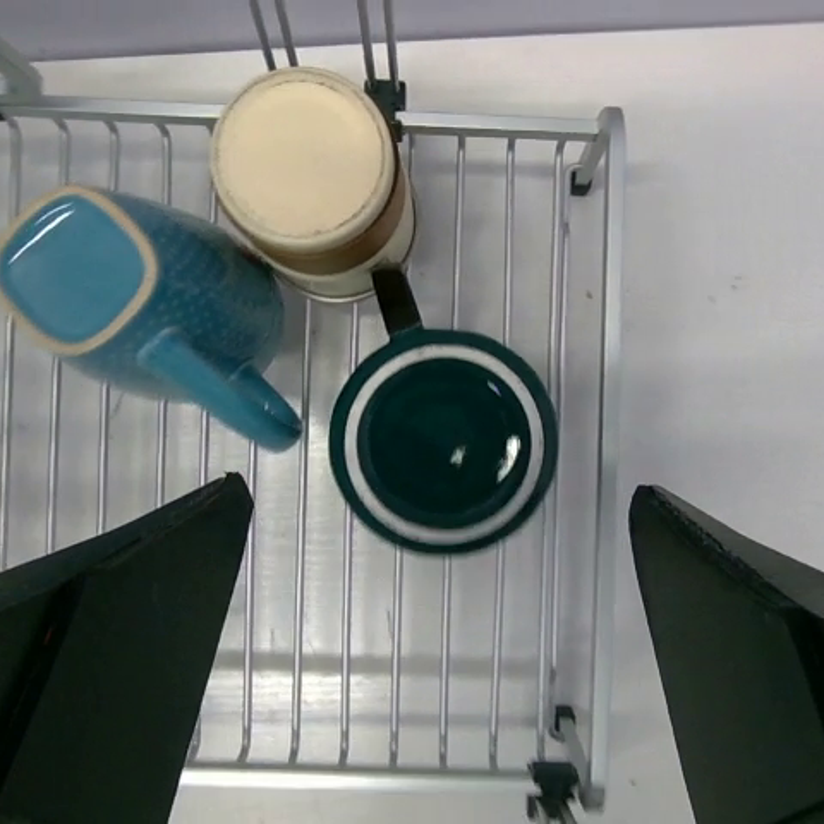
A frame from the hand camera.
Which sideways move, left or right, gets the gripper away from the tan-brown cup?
right

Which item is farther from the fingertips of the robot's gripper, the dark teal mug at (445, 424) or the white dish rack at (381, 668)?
the white dish rack

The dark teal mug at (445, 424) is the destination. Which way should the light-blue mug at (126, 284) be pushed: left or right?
right

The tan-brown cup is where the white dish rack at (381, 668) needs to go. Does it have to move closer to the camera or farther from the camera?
closer

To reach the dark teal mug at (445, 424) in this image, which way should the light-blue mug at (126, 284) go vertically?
down

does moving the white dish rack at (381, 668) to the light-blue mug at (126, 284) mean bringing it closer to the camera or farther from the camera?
closer

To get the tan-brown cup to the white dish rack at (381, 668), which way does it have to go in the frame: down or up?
down

